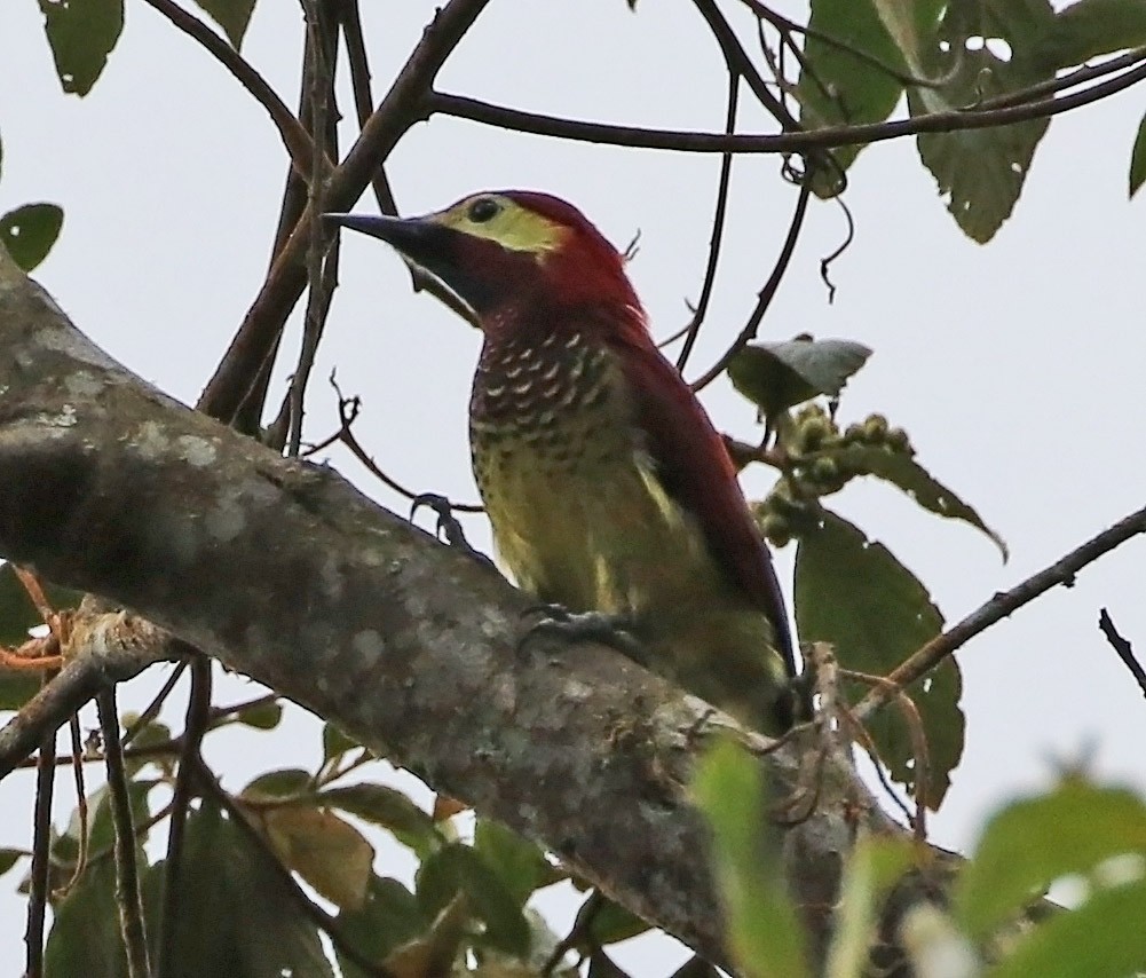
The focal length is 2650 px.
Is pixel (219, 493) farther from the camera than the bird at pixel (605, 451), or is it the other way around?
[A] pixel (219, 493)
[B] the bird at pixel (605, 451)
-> [B] the bird at pixel (605, 451)
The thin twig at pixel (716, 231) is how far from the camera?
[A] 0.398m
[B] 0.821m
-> [B] 0.821m
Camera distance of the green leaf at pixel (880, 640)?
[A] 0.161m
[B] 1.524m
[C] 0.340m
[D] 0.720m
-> [D] 0.720m
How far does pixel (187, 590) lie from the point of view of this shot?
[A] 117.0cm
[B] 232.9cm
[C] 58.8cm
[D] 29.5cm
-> [C] 58.8cm
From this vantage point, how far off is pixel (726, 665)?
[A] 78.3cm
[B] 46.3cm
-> [A] 78.3cm
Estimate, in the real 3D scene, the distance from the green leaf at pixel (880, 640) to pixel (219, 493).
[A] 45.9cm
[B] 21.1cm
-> [B] 21.1cm
